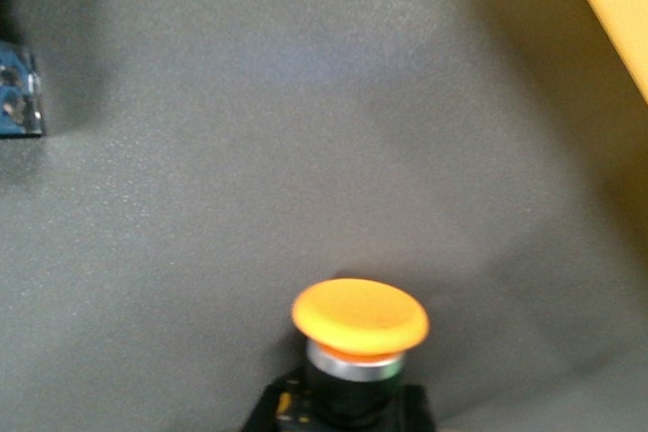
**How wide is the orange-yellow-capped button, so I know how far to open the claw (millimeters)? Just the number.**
41

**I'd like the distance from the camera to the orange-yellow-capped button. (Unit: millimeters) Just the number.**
127

